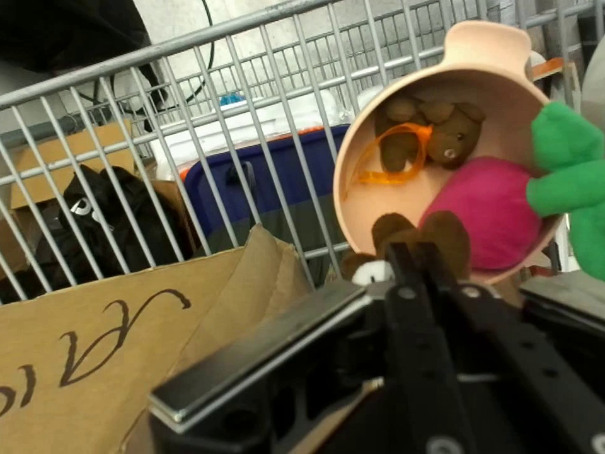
the point at (22, 304) further from lens than the magenta plush at (486, 208)
Write 1 for yes and 0 for no.
=> 1
the point at (561, 291) further from lens than the point at (435, 403)
Write 1 for yes and 0 for no.
=> 1
the point at (89, 74) further from lens than the point at (61, 364)
Write 1 for yes and 0 for no.
=> 1
the point at (602, 198) further from lens than the point at (433, 248)
Write 1 for yes and 0 for no.
=> 1
Based on this photo, what's the distance between the magenta plush at (486, 208) and the point at (602, 198)?
=> The distance is about 5.0 centimetres.
So how far is the point at (433, 248) from the point at (561, 291)?
=> It comes to 4.8 centimetres.
If you measured straight from the point at (89, 74) to the point at (435, 403) with a ruler, what would you get?
=> 27.5 centimetres or so.
